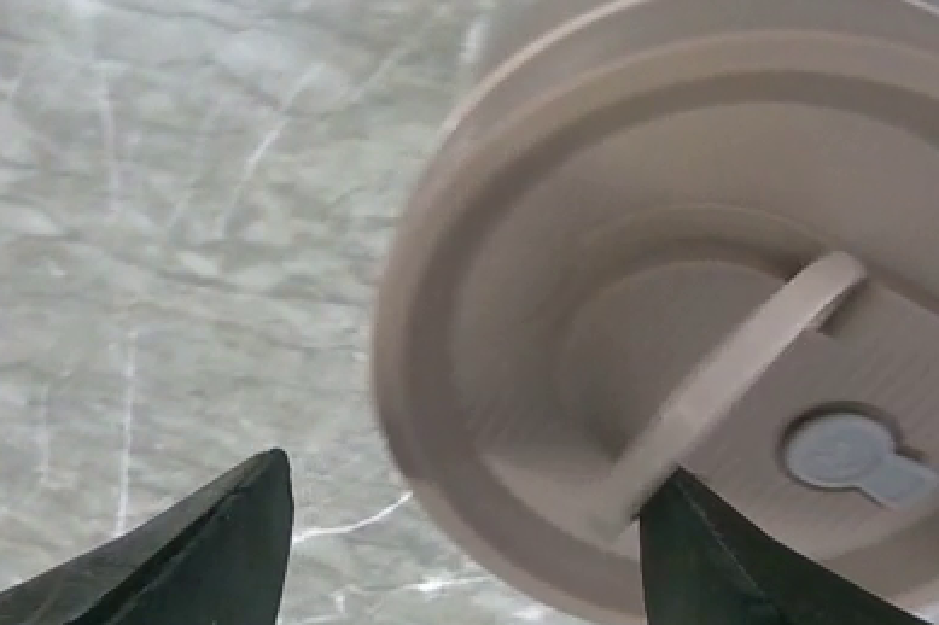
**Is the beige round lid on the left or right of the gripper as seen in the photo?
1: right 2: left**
1

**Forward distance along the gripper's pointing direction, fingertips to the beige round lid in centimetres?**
1.8 cm

